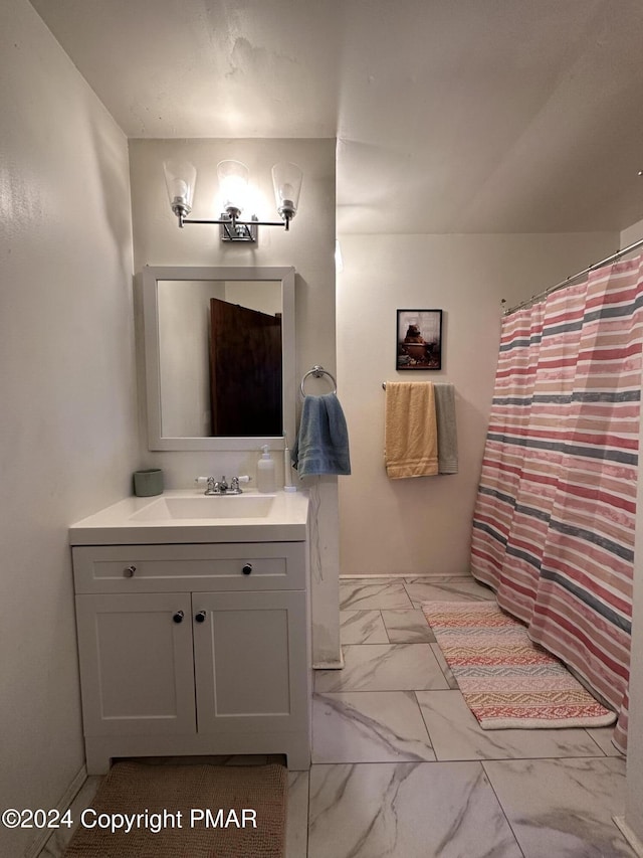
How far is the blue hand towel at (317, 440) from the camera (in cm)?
154.9
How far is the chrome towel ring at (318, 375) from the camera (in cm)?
160.6
